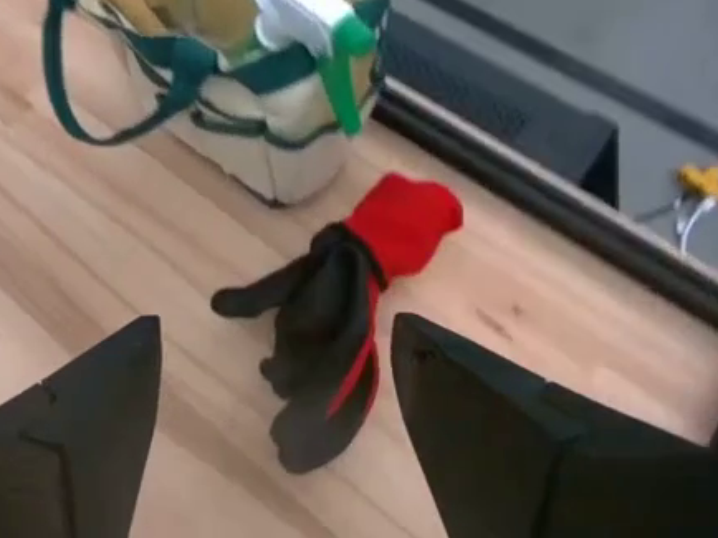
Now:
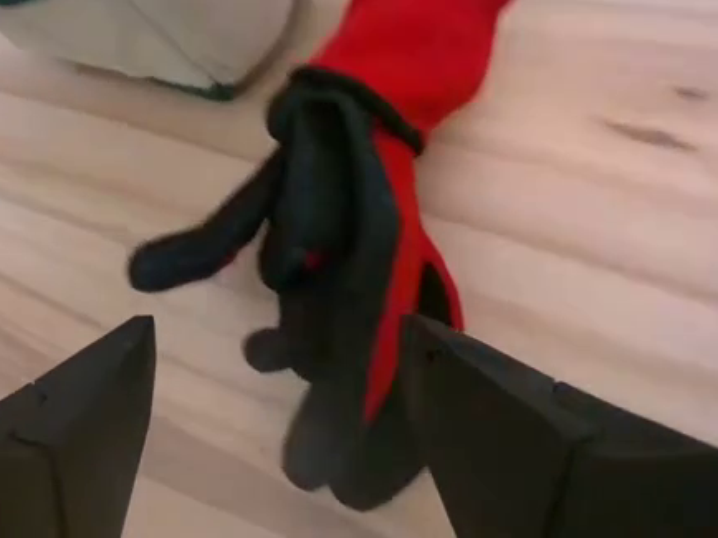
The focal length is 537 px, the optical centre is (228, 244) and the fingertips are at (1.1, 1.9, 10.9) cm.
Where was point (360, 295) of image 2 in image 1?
[338, 360]
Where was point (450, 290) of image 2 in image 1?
[378, 375]
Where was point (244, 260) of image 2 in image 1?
[265, 316]
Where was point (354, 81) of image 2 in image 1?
[367, 245]
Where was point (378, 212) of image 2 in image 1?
[359, 319]
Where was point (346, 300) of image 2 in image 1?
[330, 360]
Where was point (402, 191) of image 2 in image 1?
[374, 313]
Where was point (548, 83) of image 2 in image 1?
[457, 278]
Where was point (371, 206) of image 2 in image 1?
[357, 314]
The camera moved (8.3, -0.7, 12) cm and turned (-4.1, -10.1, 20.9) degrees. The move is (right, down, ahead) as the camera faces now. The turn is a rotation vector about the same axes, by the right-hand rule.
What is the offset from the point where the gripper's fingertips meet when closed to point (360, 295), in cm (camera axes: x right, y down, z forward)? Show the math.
Match in image 1: (338, 360)
Lens distortion: small
Corrected for the turn = (338, 360) rotated by (4.1, 10.1, -20.9) degrees = (467, 260)
Disparity in x = 467 - 360 = 107 px
Pixels from centre = 467 - 228 = 239 px
Depth = (focal length × move right - pixels from centre × move ahead) / disparity = (537 × 8.3 - 239 × 12) / 107 = (4457.1 - 2868) / 107 = 1589.1 / 107 = 14.9 cm
Right of the camera = (x - centre x) × depth / focal length = (360 - 228) × 14.9 / 537 = 3.7 cm
Down from the camera = (y - centre y) × depth / focal length = (295 - 244) × 14.9 / 537 = 1.4 cm
Offset = (right, down, depth) - fingertips = (3.7, 1.4, 14.9) - (1.1, 1.9, 10.9) = (2.6, -0.5, 4.0) cm
Between the fingers? no
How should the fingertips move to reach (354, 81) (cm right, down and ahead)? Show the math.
Match in image 1: (367, 245)
Lens distortion: small
Corrected for the turn = (367, 245) rotated by (4.1, 10.1, -20.9) degrees = (456, 135)
Disparity in x = 456 - 354 = 102 px
Pixels from centre = 456 - 228 = 228 px
Depth = (focal length × move right - pixels from centre × move ahead) / disparity = (537 × 8.3 - 228 × 12) / 102 = (4457.1 - 2736) / 102 = 1721.1 / 102 = 16.9 cm
Right of the camera = (x - centre x) × depth / focal length = (354 - 228) × 16.9 / 537 = 4.0 cm
Down from the camera = (y - centre y) × depth / focal length = (81 - 244) × 16.9 / 537 = -5.1 cm
Offset = (right, down, depth) - fingertips = (4.0, -5.1, 16.9) - (1.1, 1.9, 10.9) = (2.9, -7.0, 6.0) cm
Between the fingers? no
